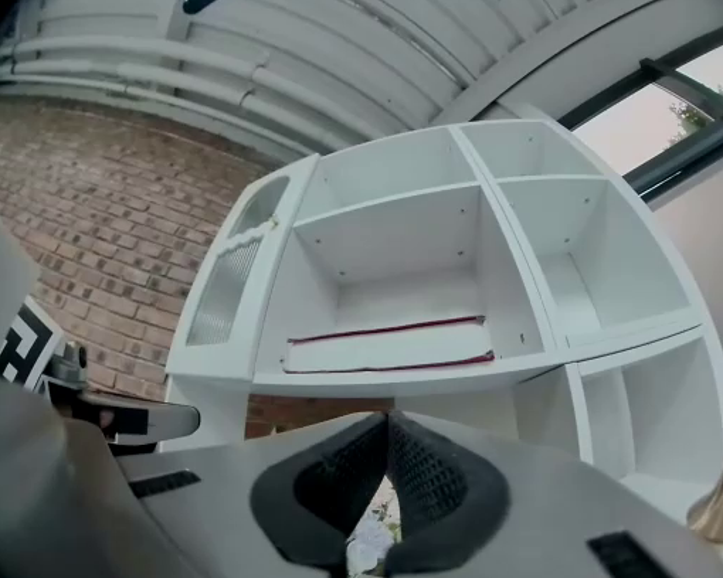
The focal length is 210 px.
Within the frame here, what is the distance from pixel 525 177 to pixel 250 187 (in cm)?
82.7

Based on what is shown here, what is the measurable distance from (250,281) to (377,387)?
1.016ft

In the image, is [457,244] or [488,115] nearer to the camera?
[457,244]

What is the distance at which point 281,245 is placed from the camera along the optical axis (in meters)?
0.42

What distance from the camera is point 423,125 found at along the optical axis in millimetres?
1365

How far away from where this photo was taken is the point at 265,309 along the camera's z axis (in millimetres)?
361

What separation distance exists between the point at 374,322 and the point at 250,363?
1.080 feet

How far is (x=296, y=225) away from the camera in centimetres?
46.4

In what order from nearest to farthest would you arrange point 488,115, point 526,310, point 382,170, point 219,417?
point 526,310 → point 219,417 → point 382,170 → point 488,115

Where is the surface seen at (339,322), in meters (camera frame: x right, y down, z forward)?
(-0.063, 0.093, 0.599)

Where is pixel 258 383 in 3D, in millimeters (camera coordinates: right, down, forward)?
(-158, 139, 295)

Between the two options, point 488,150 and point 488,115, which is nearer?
point 488,150

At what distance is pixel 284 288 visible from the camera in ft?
1.36

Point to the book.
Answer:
[390, 343]

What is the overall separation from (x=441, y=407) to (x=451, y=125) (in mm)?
752

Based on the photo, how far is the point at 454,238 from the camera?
1.508 ft

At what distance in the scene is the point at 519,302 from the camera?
0.816ft

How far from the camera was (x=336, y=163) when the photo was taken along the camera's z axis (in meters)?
0.64
